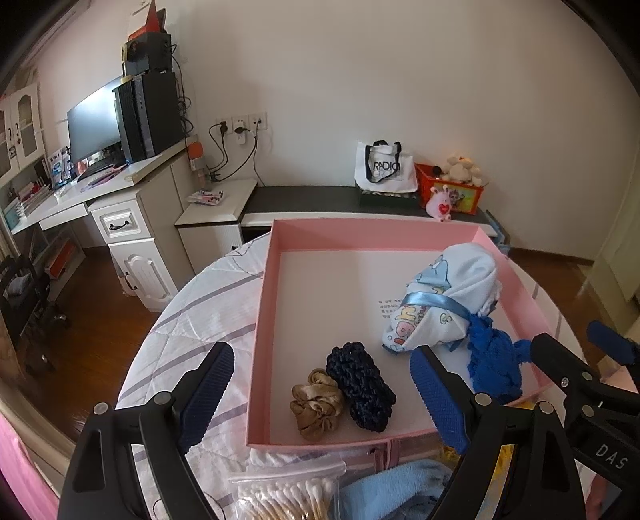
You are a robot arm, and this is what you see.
[request] Which is the more faraway one, pixel (110, 263) or the tan satin scrunchie?
[reply] pixel (110, 263)
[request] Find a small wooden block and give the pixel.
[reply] I can't find the small wooden block in this picture.
[request] What distance is there between pixel (349, 206) and the dark navy scrunchie located at (360, 386)? Answer in centimetres.
[reply] roughly 101.0 cm
[request] Camera distance of pixel (131, 291)? Answer in centimetres.
[reply] roughly 113.0 cm
[request] Give the depth of the pink box located at (263, 303) relative to the camera. Answer in centimetres.
[reply] roughly 21.8 cm
